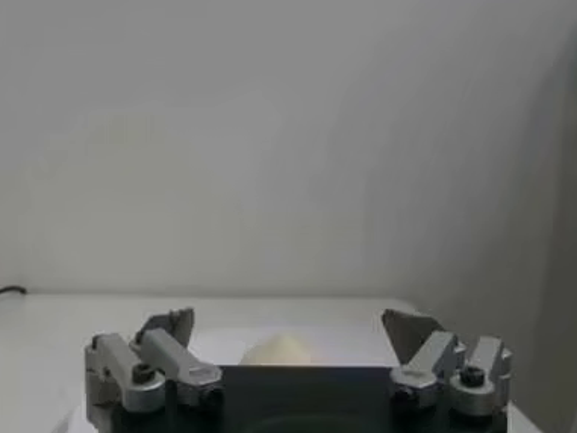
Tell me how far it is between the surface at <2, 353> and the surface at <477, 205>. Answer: About 25.0 in
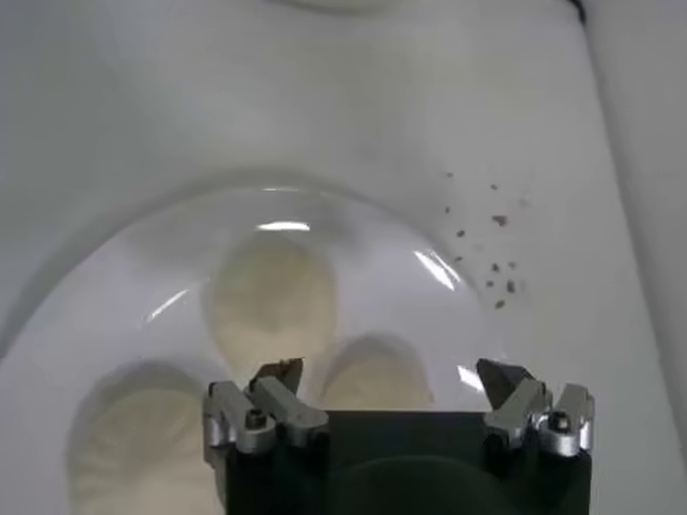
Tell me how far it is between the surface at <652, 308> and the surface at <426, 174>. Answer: About 10.0 in
